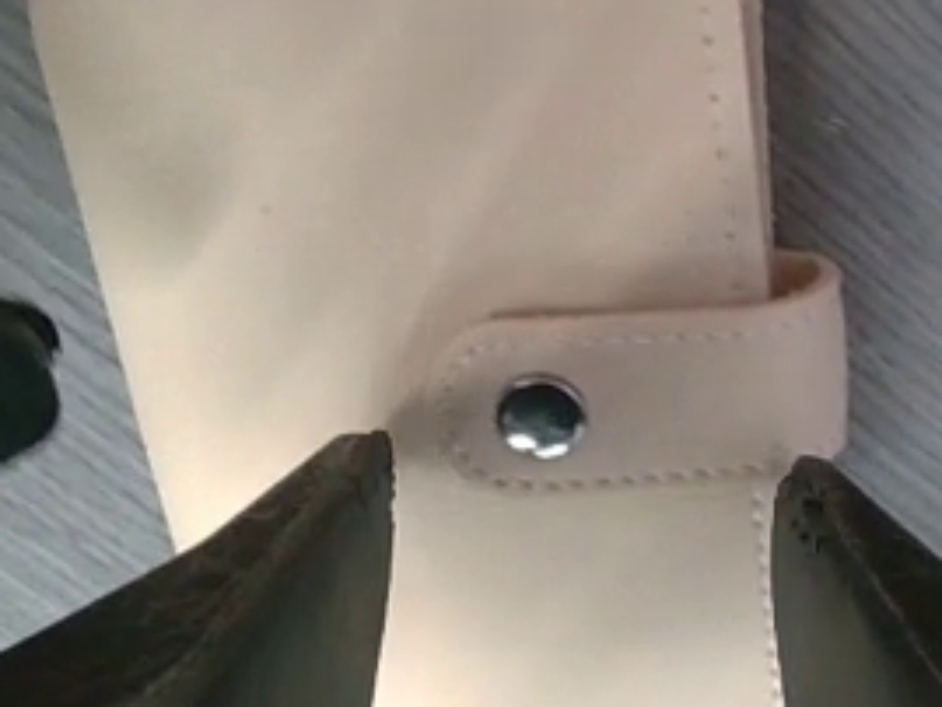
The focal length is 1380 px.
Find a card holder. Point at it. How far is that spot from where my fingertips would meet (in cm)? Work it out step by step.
Where the fingertips would meet: pixel (574, 479), depth ≈ 14.9 cm
Card holder: pixel (421, 176), depth ≈ 13.8 cm
Ahead = object depth - fingertip depth = 13.8 - 14.9 = -1.1 cm
Right of the fingertips ≈ -1.5 cm
Down from the fingertips ≈ -3.2 cm
Straight-line distance = √(ahead² + right² + down²) = √((-1.1)² + (-1.5)² + (-3.2)²) = 3.7 cm
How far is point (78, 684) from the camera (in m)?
0.08
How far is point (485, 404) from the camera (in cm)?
14.6
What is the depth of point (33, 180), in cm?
16.5
